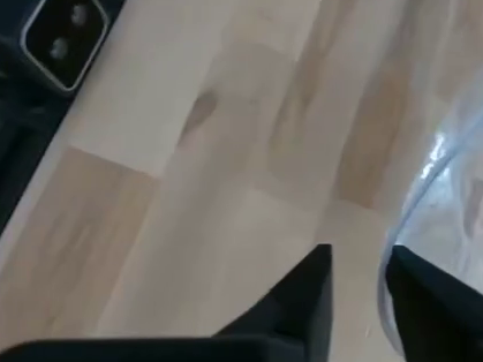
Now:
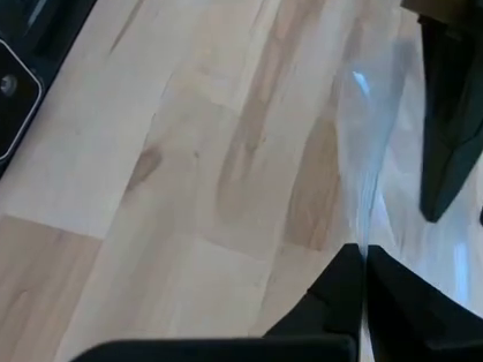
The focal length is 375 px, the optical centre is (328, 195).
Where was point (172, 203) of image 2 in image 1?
[226, 149]
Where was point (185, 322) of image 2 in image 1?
[234, 266]
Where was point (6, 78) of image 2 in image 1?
[77, 7]
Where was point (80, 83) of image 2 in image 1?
[142, 21]
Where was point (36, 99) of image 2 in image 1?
[101, 35]
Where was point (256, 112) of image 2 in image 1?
[313, 62]
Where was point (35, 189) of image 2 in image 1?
[98, 124]
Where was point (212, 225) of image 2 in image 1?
[264, 174]
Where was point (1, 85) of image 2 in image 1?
[72, 14]
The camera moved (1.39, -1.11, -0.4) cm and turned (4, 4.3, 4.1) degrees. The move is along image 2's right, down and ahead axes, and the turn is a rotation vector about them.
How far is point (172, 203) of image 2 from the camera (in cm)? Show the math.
In image 1: (226, 149)
Lens distortion: small
Corrected for the turn = (226, 149) rotated by (-4, -4.3, -4.1) degrees = (194, 183)
Shift in x = 194 - 172 = 22 px
Pixels from centre = 194 - 328 = -134 px
Depth = (focal length * move right - pixels from centre * move ahead) / shift = (375 * 1.39 - (-134) * (-0.4)) / 22 = (521.25 - 53.6) / 22 = 467.65 / 22 = 21.3 cm
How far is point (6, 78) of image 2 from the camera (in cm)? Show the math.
In image 1: (77, 7)
Lens distortion: too large to triangulate
Depth by eye ≈ 15.8 cm
